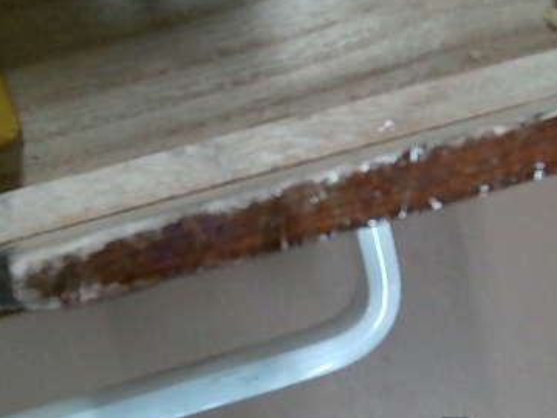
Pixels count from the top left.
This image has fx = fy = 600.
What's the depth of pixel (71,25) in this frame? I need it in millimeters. 158 mm
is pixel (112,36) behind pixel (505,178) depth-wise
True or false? true
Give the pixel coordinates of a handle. (189,387)
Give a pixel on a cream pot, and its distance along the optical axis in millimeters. cream pot not visible
